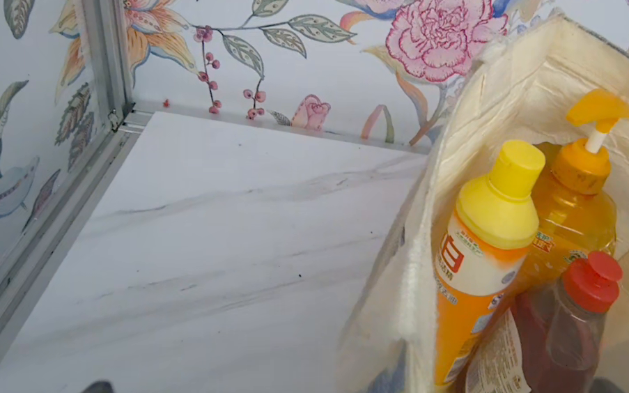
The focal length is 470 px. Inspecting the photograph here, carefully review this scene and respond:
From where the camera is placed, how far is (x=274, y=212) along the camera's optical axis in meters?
0.559

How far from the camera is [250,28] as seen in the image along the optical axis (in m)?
0.613

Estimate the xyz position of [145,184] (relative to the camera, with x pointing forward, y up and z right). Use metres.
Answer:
(0.564, 0.017, -0.193)

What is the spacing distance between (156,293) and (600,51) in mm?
421

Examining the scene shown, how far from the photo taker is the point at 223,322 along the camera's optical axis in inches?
18.03

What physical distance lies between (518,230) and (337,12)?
0.397 metres

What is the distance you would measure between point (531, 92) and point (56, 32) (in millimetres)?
509

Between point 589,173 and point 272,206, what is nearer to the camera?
point 589,173

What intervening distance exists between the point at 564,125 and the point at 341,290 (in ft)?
0.874

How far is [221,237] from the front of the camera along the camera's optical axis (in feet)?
1.723

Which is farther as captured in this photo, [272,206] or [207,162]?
[207,162]

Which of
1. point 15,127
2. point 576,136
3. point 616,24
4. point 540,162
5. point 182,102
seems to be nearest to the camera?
point 540,162

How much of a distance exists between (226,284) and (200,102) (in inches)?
11.97

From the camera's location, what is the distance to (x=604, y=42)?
28.4 cm

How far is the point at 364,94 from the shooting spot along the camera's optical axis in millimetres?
662

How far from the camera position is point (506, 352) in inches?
13.14

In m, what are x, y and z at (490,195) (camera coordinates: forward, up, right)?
(0.292, 0.002, 0.113)

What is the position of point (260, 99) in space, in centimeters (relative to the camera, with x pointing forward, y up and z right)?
(67.9, 13.4, -7.7)

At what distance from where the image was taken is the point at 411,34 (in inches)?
23.64

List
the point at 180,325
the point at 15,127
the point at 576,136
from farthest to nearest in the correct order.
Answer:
the point at 15,127
the point at 180,325
the point at 576,136

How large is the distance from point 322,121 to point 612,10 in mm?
415

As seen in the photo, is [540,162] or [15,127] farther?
[15,127]

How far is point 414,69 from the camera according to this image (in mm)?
631
